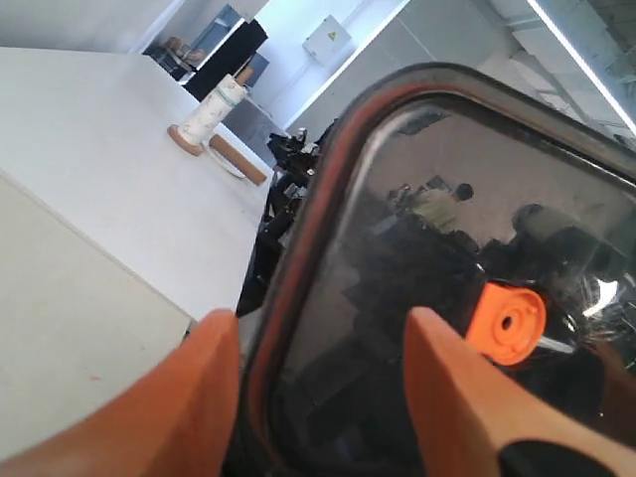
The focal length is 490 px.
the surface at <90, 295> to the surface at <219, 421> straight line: 693 millimeters
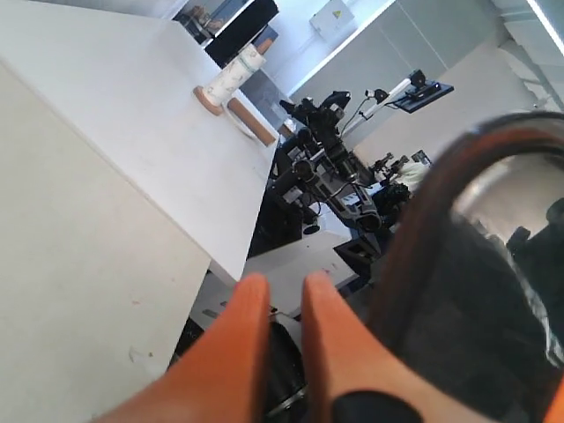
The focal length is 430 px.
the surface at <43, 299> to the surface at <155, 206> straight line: 343 millimeters
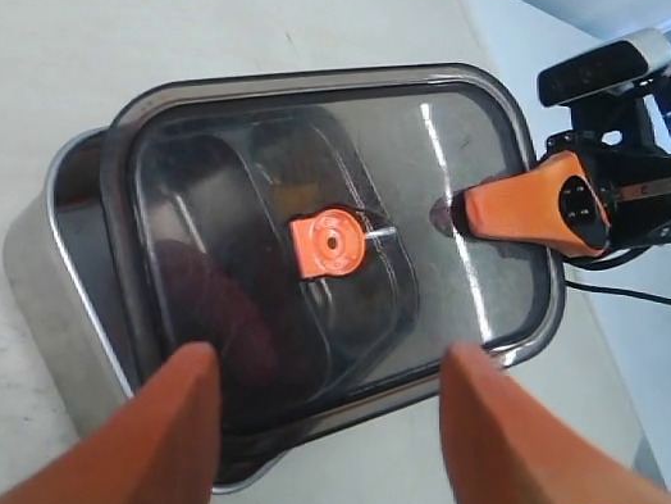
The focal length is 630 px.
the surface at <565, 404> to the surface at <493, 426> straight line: 638 millimeters
